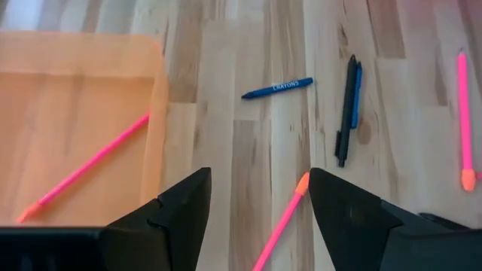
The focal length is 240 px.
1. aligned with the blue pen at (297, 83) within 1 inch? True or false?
False
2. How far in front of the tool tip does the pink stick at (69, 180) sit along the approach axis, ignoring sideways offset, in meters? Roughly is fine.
Approx. 0.13 meters
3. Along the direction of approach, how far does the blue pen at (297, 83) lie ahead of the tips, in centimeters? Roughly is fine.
Approx. 21 centimeters
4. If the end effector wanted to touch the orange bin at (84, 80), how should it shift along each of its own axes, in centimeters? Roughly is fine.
20 centimeters left, then 2 centimeters up, then 20 centimeters forward
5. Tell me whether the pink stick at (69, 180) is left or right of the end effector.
Left
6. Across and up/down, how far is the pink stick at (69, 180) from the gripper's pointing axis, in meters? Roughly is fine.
0.19 meters left, then 0.07 meters down
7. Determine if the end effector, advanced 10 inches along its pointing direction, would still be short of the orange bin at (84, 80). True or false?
False
